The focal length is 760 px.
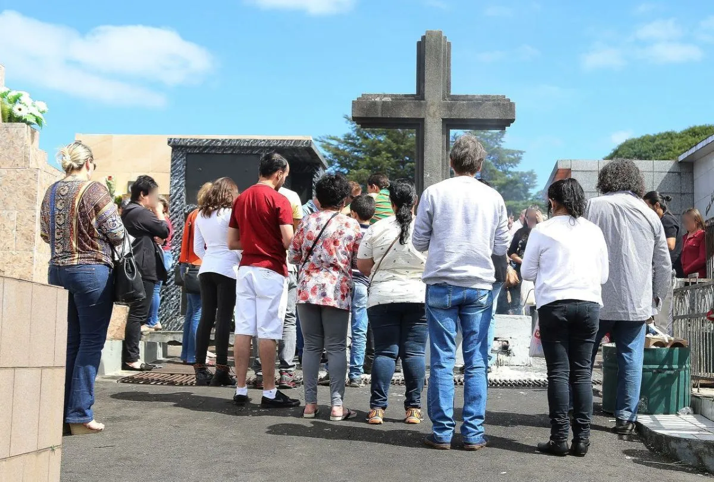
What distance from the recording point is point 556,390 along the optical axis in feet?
16.0

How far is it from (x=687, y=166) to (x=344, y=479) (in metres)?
15.2

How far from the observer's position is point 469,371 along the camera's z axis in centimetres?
498

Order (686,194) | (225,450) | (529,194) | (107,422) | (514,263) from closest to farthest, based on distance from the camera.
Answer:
(225,450), (107,422), (514,263), (686,194), (529,194)

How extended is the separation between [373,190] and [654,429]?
4.09 metres

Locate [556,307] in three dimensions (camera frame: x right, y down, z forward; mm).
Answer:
(1292, 431, 4938)

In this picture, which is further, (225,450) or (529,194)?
(529,194)

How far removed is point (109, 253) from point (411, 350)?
2.27m

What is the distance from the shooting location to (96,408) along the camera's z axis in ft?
20.0

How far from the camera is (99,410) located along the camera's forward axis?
6.02 m

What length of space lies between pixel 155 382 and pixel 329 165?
1892 inches

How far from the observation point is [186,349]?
8.93 m

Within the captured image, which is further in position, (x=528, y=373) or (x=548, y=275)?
(x=528, y=373)

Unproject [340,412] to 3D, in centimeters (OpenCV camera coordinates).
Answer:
(-13, 127, 564)

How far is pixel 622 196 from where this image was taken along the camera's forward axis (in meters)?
5.81

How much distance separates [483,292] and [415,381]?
99cm

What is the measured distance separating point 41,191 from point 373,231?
493cm

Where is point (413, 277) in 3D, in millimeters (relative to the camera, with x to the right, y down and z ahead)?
(415, 265, 5609)

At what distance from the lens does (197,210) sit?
7.96 meters

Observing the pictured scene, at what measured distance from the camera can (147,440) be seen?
16.5 ft

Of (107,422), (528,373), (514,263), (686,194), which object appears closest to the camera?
(107,422)

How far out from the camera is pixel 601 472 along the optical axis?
174 inches

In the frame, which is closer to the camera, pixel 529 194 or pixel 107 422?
pixel 107 422
